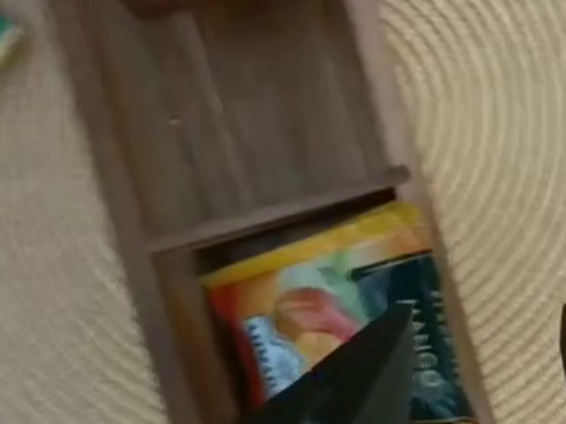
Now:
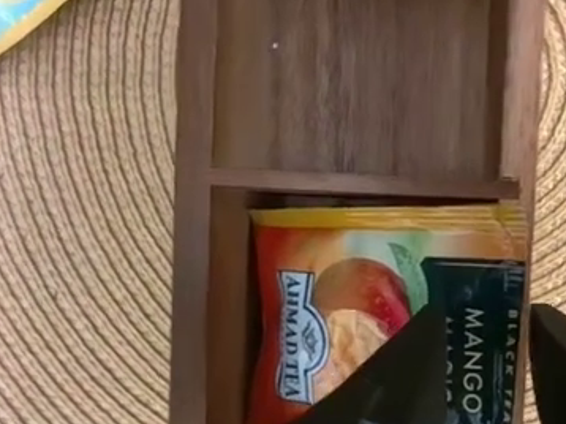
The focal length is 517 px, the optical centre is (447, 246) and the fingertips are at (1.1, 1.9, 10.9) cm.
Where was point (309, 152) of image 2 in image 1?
[233, 203]
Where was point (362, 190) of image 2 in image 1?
[283, 214]
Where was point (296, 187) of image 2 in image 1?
[226, 230]
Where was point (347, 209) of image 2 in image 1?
[277, 250]
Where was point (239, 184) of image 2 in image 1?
[176, 244]
